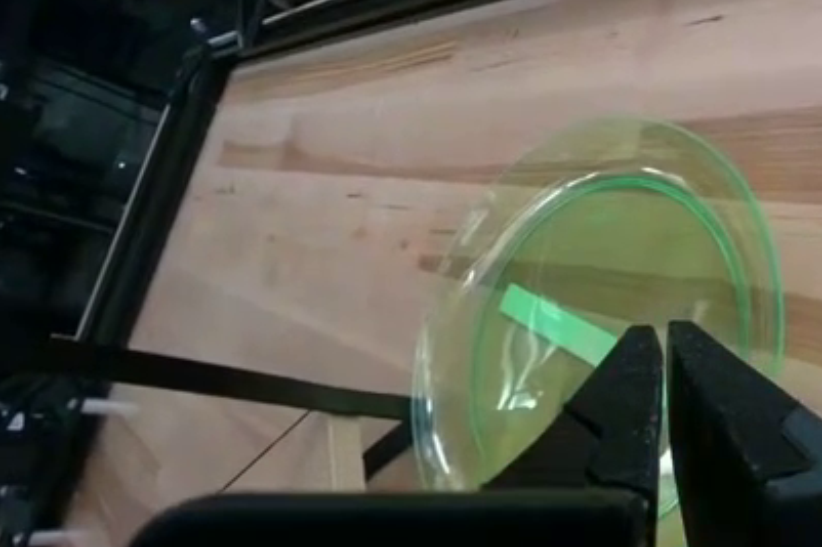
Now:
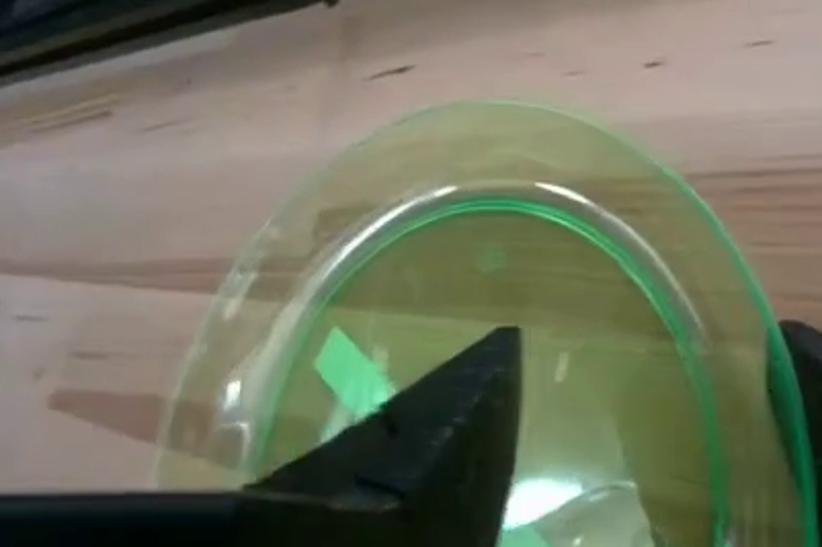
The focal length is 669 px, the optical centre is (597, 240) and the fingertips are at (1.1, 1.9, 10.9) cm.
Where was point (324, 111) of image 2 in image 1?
[644, 52]
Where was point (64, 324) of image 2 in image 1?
[426, 211]
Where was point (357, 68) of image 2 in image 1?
[675, 17]
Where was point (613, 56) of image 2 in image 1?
out of view
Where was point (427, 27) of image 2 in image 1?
out of view
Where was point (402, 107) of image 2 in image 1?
[713, 50]
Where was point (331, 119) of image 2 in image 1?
[650, 58]
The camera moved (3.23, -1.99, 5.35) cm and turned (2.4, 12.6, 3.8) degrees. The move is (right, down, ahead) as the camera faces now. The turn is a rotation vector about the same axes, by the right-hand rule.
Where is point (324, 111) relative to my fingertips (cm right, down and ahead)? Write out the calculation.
Same point in image 1: (644, 52)
Lens distortion: small
Corrected for the turn = (644, 52) rotated by (-2.4, -12.6, -3.8) degrees = (485, 82)
Parallax in x = 485 - 324 = 161 px
Pixels from centre = 485 - 597 = -112 px
Depth = (focal length * move right - pixels from centre * move ahead) / parallax = (669 * 3.23 - (-112) * 5.35) / 161 = (2160.87 - (-599.2)) / 161 = 2760.07 / 161 = 17.1 cm
Right of the camera = (x - centre x) * depth / focal length = (324 - 597) * 17.1 / 669 = -7.0 cm
Down from the camera = (y - centre y) * depth / focal length = (111 - 240) * 17.1 / 669 = -3.3 cm
Offset = (right, down, depth) - fingertips = (-7.0, -3.3, 17.1) - (1.1, 1.9, 10.9) = (-8.1, -5.2, 6.2) cm
Is that point where the fingertips would close? no
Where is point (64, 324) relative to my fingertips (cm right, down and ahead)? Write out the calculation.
Same point in image 1: (426, 211)
Lens distortion: small
Corrected for the turn = (426, 211) rotated by (-2.4, -12.6, -3.8) degrees = (257, 255)
Parallax in x = 257 - 64 = 193 px
Pixels from centre = 257 - 597 = -340 px
Depth = (focal length * move right - pixels from centre * move ahead) / parallax = (669 * 3.23 - (-340) * 5.35) / 193 = (2160.87 - (-1819)) / 193 = 3979.87 / 193 = 20.6 cm
Right of the camera ≈ -16.7 cm
Down from the camera ≈ 2.6 cm
Offset = (right, down, depth) - fingertips = (-16.7, 2.6, 20.6) - (1.1, 1.9, 10.9) = (-17.8, 0.7, 9.7) cm
Is that point where the fingertips would close? no
